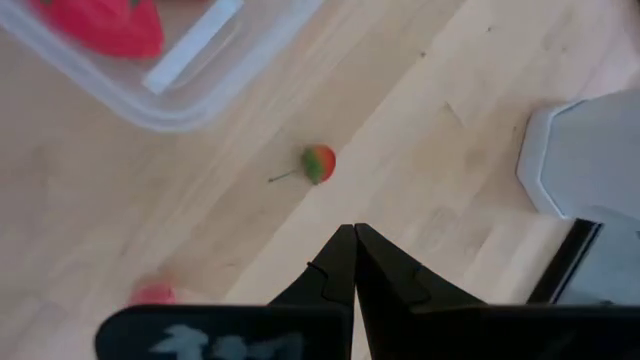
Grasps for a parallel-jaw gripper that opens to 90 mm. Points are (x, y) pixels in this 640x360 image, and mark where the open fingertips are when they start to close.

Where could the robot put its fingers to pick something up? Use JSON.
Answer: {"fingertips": [[292, 168], [346, 164]]}

